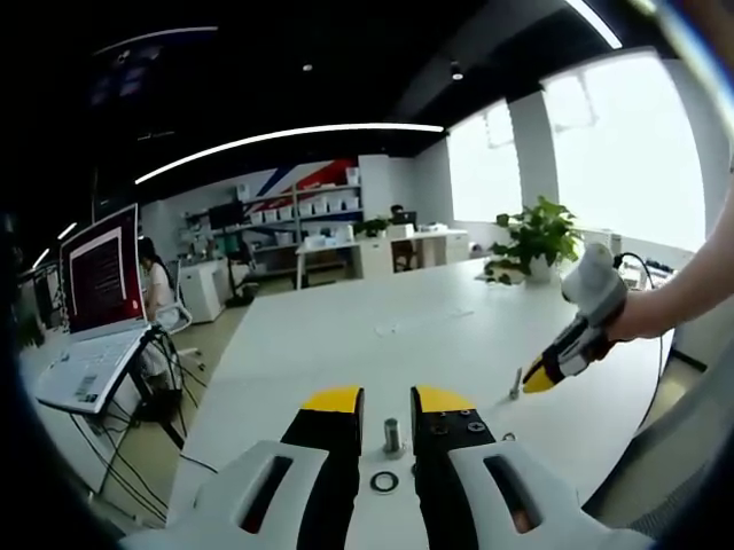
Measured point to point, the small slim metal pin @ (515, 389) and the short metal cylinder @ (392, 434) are 21.1cm apart.
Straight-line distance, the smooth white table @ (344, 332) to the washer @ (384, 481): 44.1cm.
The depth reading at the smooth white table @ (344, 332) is 63.3cm.
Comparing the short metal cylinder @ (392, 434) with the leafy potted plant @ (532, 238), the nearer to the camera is the short metal cylinder.
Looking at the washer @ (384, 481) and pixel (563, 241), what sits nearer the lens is the washer @ (384, 481).
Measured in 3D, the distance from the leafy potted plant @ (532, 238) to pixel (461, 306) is 39.7cm.
